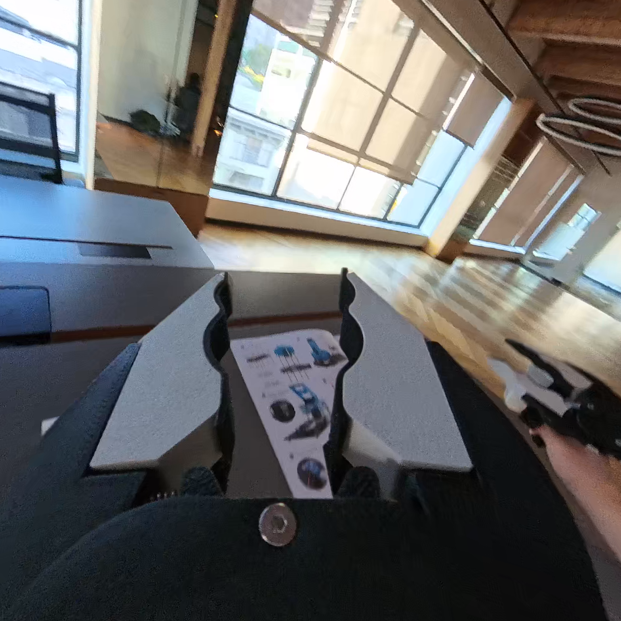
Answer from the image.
What depth does the camera see point [240, 193] at, in metres? Digits only. -> 3.87
What depth does the camera see point [395, 44] at, in metres? Digits only. -> 3.80
What depth does the camera see point [474, 320] at, in metres? Digits only. -> 4.32
What depth does the camera see point [101, 73] at, in metres? Digits only. -> 2.00
What depth does the camera see point [250, 92] at, in metres? Digits only. -> 3.22
What depth does the camera see point [254, 73] at, in metres? Digits only. -> 3.12
